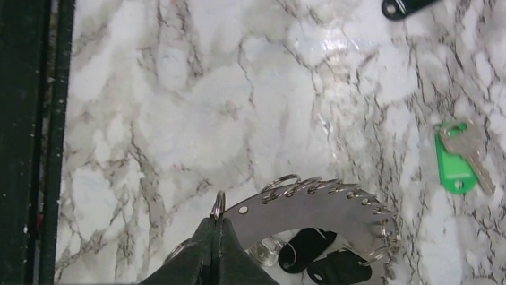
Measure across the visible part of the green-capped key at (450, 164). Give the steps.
True size: about 1.8 cm
Opposite edges: (439, 175), (459, 156)
Size in pixels = sqrt((459 - 439)^2 + (175 - 156)^2) = 28 px
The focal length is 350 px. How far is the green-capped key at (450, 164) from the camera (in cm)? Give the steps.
Depth = focal length * true size / size in pixels = 350 * 1.8 / 28 = 22.5 cm
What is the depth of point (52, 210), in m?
0.295
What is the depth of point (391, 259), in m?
0.237
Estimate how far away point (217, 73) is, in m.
0.273
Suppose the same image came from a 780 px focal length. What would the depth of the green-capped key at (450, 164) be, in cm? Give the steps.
Depth = focal length * true size / size in pixels = 780 * 1.8 / 28 = 50.1 cm
